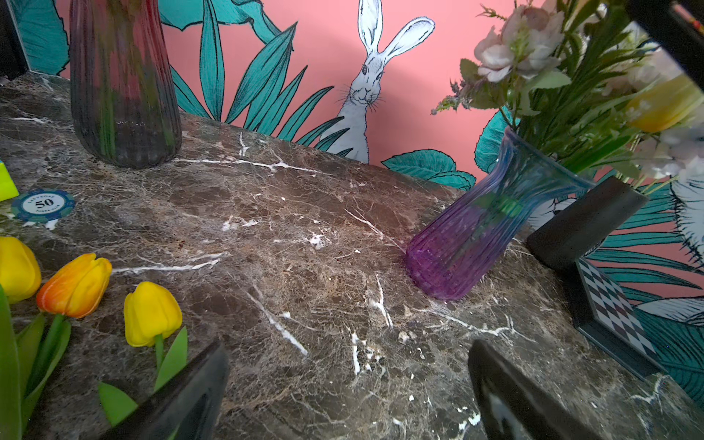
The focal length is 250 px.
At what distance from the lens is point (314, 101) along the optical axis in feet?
1.653

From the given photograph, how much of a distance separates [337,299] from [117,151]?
304mm

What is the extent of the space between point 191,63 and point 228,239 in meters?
0.315

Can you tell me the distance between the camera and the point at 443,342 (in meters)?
0.317

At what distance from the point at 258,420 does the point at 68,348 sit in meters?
0.147

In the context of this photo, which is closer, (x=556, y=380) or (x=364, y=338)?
(x=364, y=338)

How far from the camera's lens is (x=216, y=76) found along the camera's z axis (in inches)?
17.10

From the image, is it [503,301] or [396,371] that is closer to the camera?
[396,371]

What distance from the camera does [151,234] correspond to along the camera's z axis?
0.851 feet

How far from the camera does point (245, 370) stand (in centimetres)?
21.2

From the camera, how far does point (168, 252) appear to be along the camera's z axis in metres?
0.255

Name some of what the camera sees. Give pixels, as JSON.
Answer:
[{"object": "purple glass vase", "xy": [457, 248]}, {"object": "poker chip", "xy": [42, 205]}]

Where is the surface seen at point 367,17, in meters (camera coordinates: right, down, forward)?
(0.038, -0.321, 0.432)

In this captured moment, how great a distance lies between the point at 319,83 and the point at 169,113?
27.4 centimetres

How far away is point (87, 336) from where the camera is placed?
18.8 centimetres

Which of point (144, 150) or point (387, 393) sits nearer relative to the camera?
point (387, 393)

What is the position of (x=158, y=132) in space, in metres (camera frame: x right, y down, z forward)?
(-0.230, -0.093, 0.302)

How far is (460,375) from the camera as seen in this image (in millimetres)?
295
